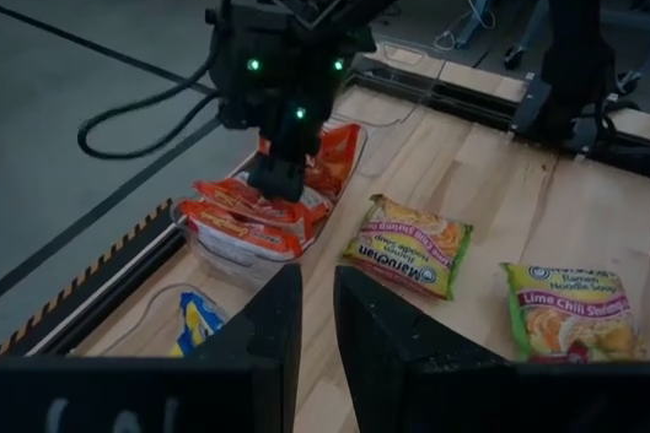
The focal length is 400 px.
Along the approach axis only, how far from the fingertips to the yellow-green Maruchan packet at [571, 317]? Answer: 26.0 centimetres
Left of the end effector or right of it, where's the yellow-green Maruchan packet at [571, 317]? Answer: right
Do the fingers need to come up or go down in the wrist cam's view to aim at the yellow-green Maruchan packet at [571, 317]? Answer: down
